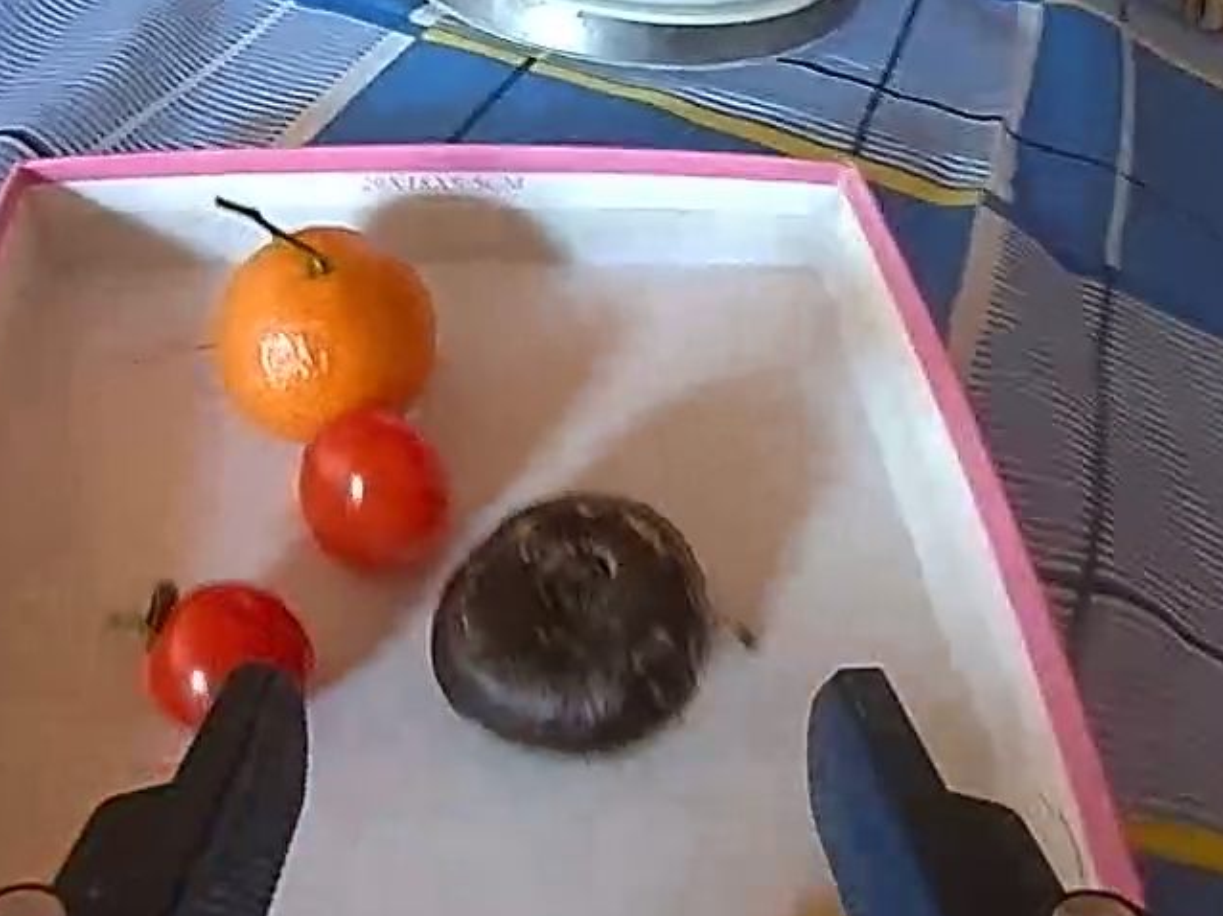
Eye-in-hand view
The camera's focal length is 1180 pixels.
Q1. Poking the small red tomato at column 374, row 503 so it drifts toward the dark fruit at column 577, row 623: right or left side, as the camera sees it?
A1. Left

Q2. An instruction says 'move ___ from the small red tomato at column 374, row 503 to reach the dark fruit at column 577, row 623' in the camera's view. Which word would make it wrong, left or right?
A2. Left

